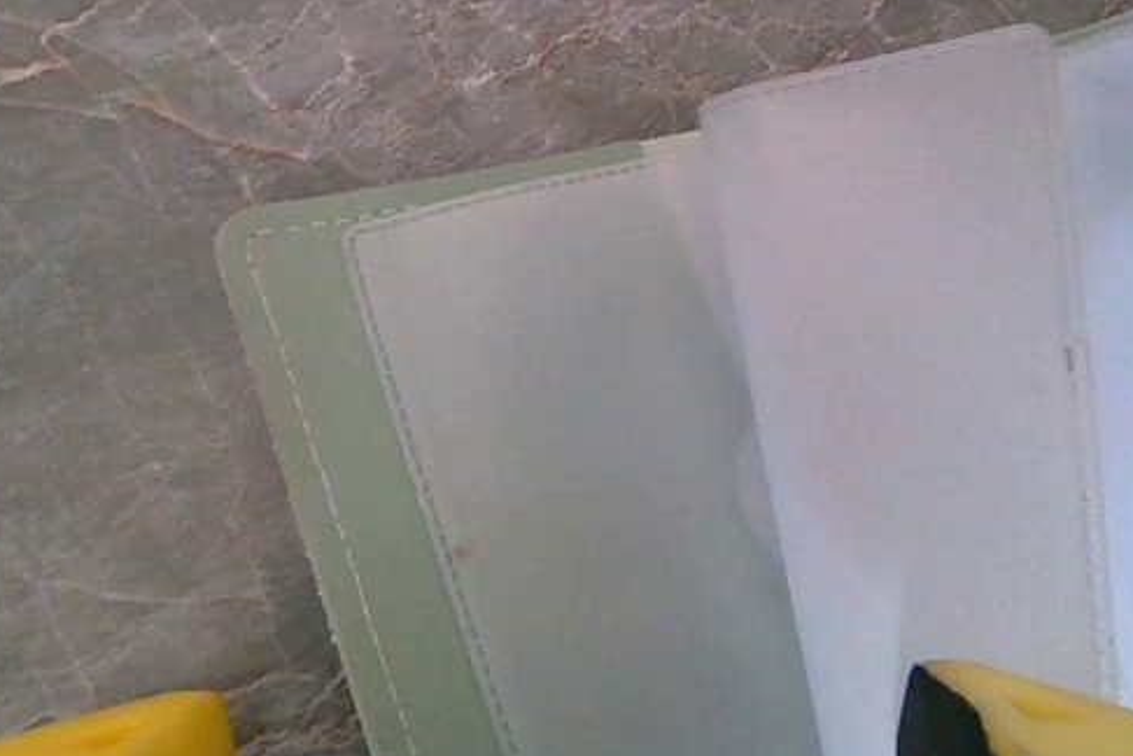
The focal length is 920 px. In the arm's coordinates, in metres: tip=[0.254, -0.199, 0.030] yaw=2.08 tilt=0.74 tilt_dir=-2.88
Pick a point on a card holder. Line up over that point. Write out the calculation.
Card holder: pixel (518, 584)
Where the gripper would land: (535, 699)
Offset right in the picture ≈ -0.002 m
Offset up in the picture ≈ 0.014 m
Picture right, in the arm's axes = (cos(yaw), sin(yaw)) = (cos(2.08), sin(2.08)) = (-0.487, 0.873)
Picture up, in the arm's axes = (-sin(yaw), cos(yaw)) = (-0.873, -0.487)
Move = offset right × picture right + offset up × picture up = -0.002 × (-0.487, 0.873) + 0.014 × (-0.873, -0.487) = (-0.011, -0.009) m
New position = tip + move = (0.254, -0.199) + (-0.011, -0.009) = (0.243, -0.208) m
Distance to move = √((-0.011)² + (-0.009)²) = 0.014 m
Lined up before moving (within 0.02 m)? 0.014 < 0.02, so yes
